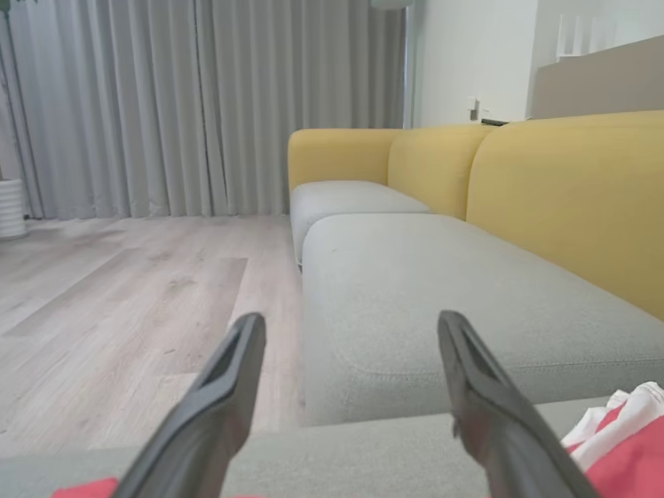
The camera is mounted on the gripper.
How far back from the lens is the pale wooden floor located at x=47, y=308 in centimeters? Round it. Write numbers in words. One hundred sixty-four centimetres
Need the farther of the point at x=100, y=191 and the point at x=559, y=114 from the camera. The point at x=100, y=191
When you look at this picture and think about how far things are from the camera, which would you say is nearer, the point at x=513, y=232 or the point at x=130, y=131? The point at x=513, y=232
